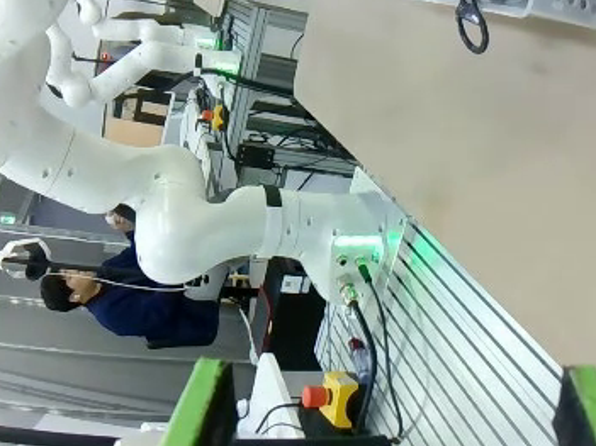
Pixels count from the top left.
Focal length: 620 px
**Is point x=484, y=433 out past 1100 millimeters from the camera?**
no

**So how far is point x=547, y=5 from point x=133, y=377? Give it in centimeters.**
368.7 centimeters

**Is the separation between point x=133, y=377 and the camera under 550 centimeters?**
yes

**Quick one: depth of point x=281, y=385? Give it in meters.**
1.340 meters

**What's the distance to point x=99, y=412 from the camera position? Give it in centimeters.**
338.3 centimeters

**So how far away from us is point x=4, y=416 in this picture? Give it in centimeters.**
313.3 centimeters

